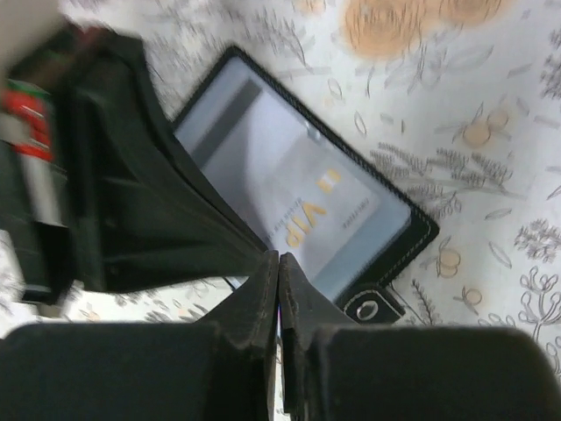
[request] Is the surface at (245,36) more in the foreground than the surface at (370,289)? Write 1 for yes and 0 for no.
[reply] 0
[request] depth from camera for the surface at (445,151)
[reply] about 18.4 cm
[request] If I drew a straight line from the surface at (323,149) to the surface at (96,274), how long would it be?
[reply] about 12.2 cm
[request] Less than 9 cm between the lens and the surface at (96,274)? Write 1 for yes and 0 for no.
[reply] 0
